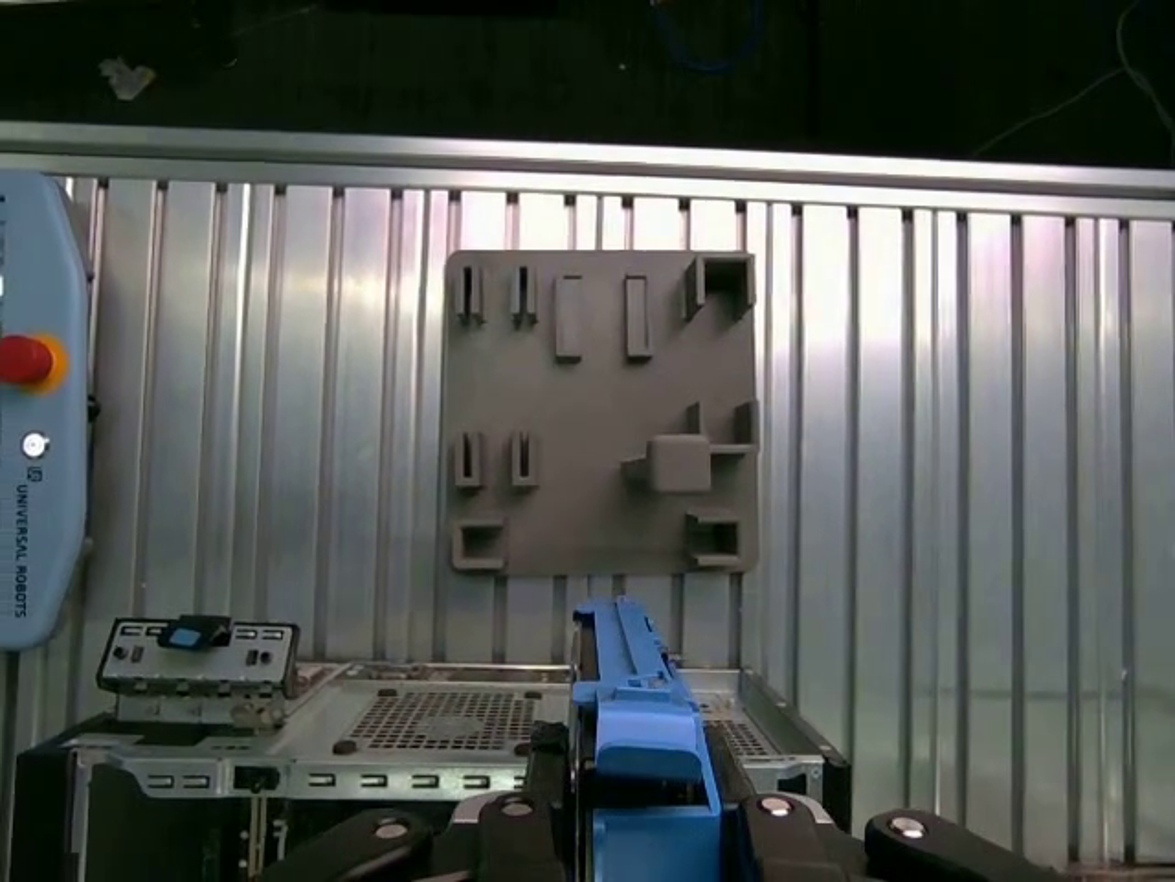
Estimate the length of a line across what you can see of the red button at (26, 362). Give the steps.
True span ~ 2.7 cm
Endpoints: (26, 337), (26, 383)
Apparent span = 383 - 337 = 46 px
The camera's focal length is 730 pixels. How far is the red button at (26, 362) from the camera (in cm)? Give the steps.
Depth = focal length * true span / apparent span = 730 * 2.7 / 46 = 42.8 cm
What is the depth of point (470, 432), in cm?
47.4
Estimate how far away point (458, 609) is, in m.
0.484
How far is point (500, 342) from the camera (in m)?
0.484
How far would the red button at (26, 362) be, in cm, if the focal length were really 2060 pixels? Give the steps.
Depth = focal length * true span / apparent span = 2060 * 2.7 / 46 = 120.9 cm
